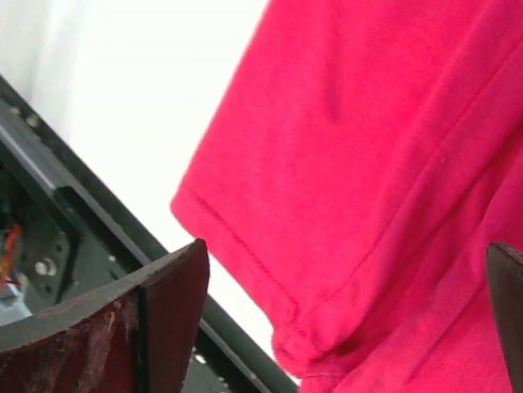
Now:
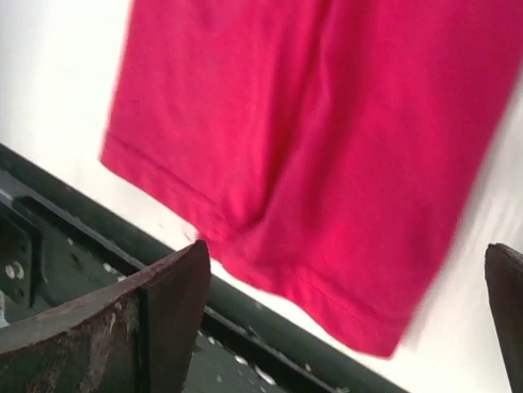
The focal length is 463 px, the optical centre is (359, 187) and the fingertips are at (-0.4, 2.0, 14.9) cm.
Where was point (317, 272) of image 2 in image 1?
out of view
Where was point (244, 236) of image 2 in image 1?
[332, 368]
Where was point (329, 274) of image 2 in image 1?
out of view
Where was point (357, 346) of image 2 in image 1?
out of view
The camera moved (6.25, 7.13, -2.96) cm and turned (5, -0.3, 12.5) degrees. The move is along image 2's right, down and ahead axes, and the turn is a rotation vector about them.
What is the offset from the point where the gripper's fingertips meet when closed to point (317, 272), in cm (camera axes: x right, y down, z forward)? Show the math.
Match in image 1: out of view, so can't triangulate
Depth by eye ≈ 21.7 cm
Right of the camera = (x - centre x) × depth / focal length = (317 - 359) × 21.7 / 463 = -2.0 cm
Down from the camera = (y - centre y) × depth / focal length = (272 - 187) × 21.7 / 463 = 4.0 cm
Offset = (right, down, depth) - fingertips = (-2.0, 4.0, 21.7) - (-0.4, 2.0, 14.9) = (-1.6, 2.0, 6.8) cm
If I closed now, would that point be between the fingertips? no
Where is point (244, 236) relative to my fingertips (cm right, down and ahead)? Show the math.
Match in image 1: (332, 368)
Lens distortion: small
Without the rotation = (332, 368) rotated by (-5, 0.3, -12.5) degrees = (379, 417)
Parallax in y = 417 - 236 = 181 px
Pixels from centre = 417 - 187 = 230 px
Depth = (focal length × move down - pixels from centre × move ahead) / parallax = (463 × 7.13 - 230 × (-2.96)) / 181 = (3301.19 - (-680.8)) / 181 = 3981.99 / 181 = 22.0 cm
Right of the camera = (x - centre x) × depth / focal length = (244 - 359) × 22.0 / 463 = -5.5 cm
Down from the camera = (y - centre y) × depth / focal length = (236 - 187) × 22.0 / 463 = 2.3 cm
Offset = (right, down, depth) - fingertips = (-5.5, 2.3, 22.0) - (-0.4, 2.0, 14.9) = (-5.1, 0.3, 7.1) cm
If I closed now, would that point be between the fingertips? no
